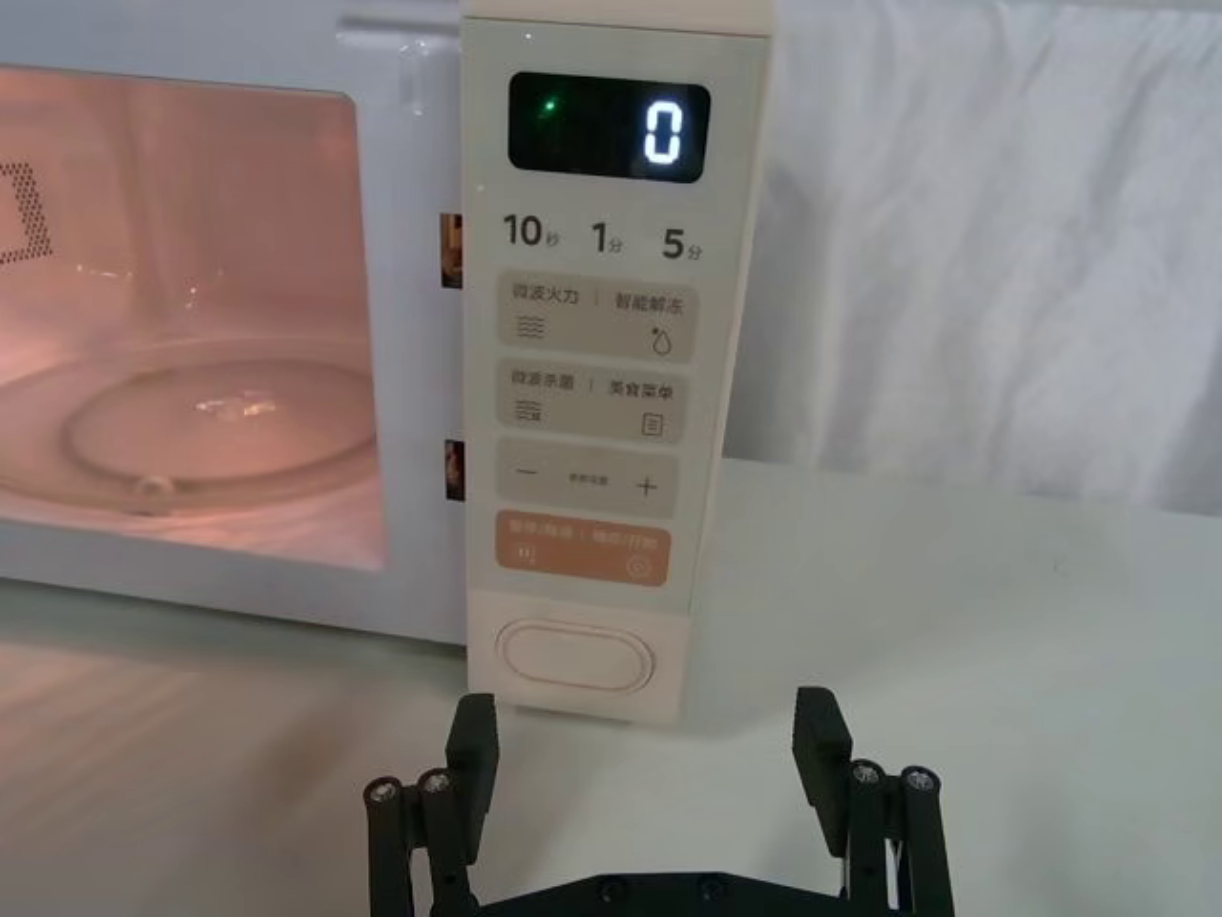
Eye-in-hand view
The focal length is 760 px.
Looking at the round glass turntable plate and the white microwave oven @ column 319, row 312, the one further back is the white microwave oven.
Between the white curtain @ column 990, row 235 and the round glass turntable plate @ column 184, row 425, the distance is 52.9 centimeters.
